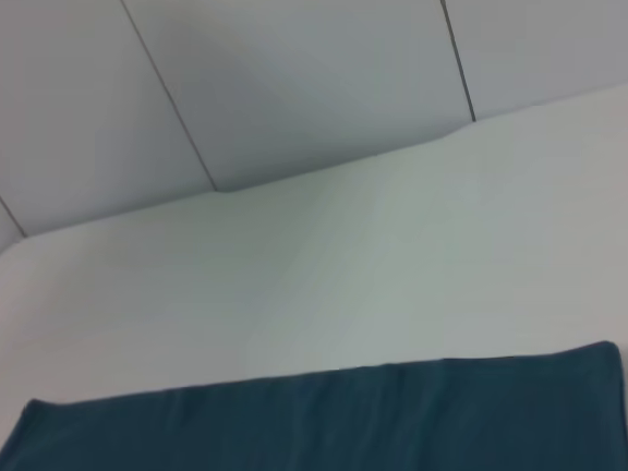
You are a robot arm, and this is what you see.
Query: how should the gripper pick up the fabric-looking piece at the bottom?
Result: Pinch it gently at an edge or corner and lift slowly so it doesn't bunch up.
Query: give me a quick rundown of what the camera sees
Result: A broad, plain white surface fills the middle of the view, with a dark teal piece that looks like fabric along the bottom. Behind it are pale grey panels separated by thin dark lines.
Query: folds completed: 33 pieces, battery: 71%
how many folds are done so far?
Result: 33 pieces have been folded so far.
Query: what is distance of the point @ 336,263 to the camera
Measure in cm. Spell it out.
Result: sixty-seven centimetres
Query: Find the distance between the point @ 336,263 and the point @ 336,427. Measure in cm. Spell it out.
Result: twenty-two centimetres
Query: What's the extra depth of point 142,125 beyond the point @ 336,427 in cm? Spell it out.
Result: forty-six centimetres
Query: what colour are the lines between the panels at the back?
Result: Dark grey
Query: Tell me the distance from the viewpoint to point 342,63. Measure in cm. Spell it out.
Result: eighty-one centimetres
